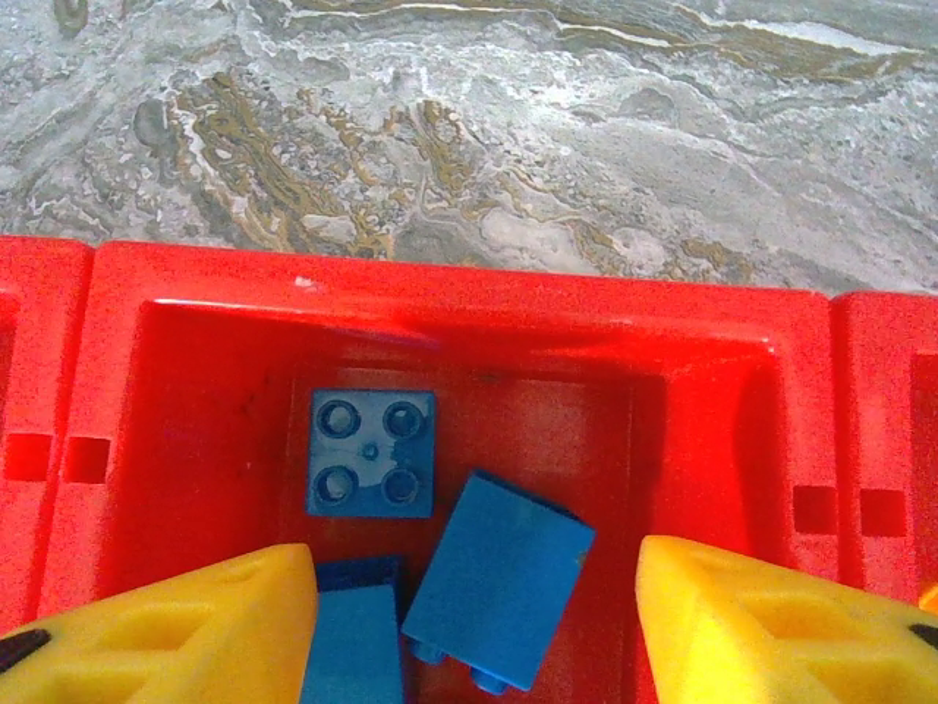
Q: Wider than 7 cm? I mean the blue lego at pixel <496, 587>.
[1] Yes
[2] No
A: 2
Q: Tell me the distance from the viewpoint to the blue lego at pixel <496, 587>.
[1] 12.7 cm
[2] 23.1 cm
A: 1
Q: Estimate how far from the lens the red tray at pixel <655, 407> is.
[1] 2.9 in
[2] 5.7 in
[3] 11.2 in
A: 2
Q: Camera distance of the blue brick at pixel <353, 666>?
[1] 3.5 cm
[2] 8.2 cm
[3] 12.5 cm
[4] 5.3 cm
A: 3
